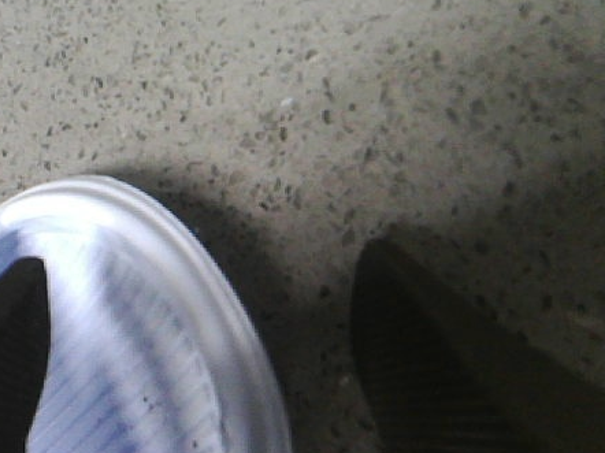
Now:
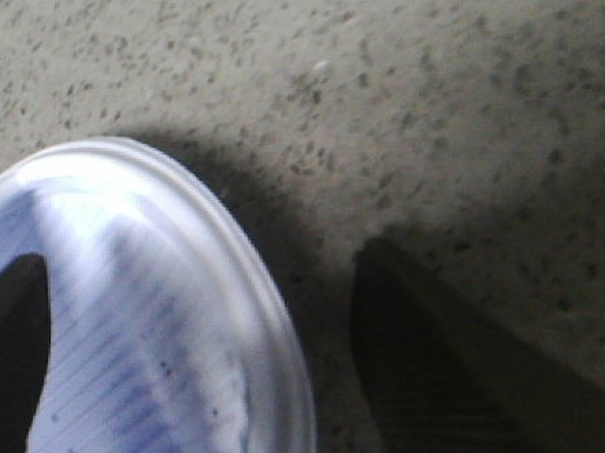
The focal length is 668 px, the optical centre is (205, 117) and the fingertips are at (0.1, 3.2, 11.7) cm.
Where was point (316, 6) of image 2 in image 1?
[281, 44]
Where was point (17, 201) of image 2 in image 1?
[0, 242]
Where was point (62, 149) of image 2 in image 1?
[43, 190]
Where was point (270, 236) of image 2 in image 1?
[241, 273]
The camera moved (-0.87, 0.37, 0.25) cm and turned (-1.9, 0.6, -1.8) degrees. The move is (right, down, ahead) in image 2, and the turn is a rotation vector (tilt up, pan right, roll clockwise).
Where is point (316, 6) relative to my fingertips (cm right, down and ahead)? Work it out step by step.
Same point in image 1: (281, 44)
Lens distortion: small
With the camera's turn undone = (281, 44) rotated by (1.9, -0.6, 1.8) degrees = (277, 24)
Parallax in x = 277 - 316 = -39 px
Pixels from centre = 277 - 205 = 72 px
Depth = (focal length · move right - pixels from centre · move ahead) / parallax = (668 · (-0.87) - 72 · 0.25) / (-39) = (-581.16 - 18) / (-39) = -599.16 / (-39) = 15.4 cm
Right of the camera = (x - centre x) · depth / focal length = (316 - 205) · 15.4 / 668 = 2.6 cm
Down from the camera = (y - centre y) · depth / focal length = (6 - 117) · 15.4 / 668 = -2.6 cm
From the fingertips = (right, down, depth) - fingertips = (2.6, -2.6, 15.4) - (0.1, 3.2, 11.7) = (2.5, -5.8, 3.7) cm
Is that point where the fingertips would close? no
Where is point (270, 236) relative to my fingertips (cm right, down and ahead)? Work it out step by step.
Same point in image 1: (241, 273)
Lens distortion: small
With the camera's turn undone = (241, 273) rotated by (1.9, -0.6, 1.8) degrees = (229, 251)
Parallax in x = 229 - 270 = -41 px
Pixels from centre = 229 - 205 = 24 px
Depth = (focal length · move right - pixels from centre · move ahead) / parallax = (668 · (-0.87) - 24 · 0.25) / (-41) = (-581.16 - 6) / (-41) = -587.16 / (-41) = 14.3 cm
Right of the camera = (x - centre x) · depth / focal length = (270 - 205) · 14.3 / 668 = 1.4 cm
Down from the camera = (y - centre y) · depth / focal length = (236 - 117) · 14.3 / 668 = 2.5 cm
From the fingertips = (right, down, depth) - fingertips = (1.4, 2.5, 14.3) - (0.1, 3.2, 11.7) = (1.3, -0.7, 2.6) cm
Is that point where the fingertips would close? no
